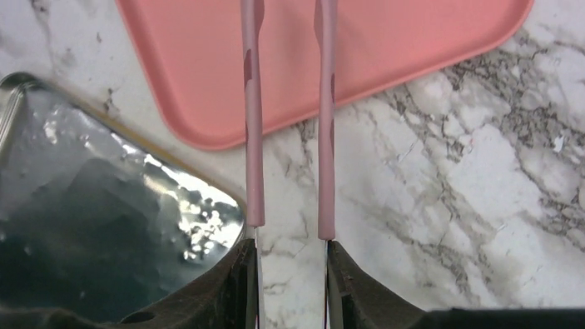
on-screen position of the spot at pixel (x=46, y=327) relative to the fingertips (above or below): Below.
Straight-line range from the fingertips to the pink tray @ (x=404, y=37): 14.0 cm.
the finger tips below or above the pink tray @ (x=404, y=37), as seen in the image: Below.
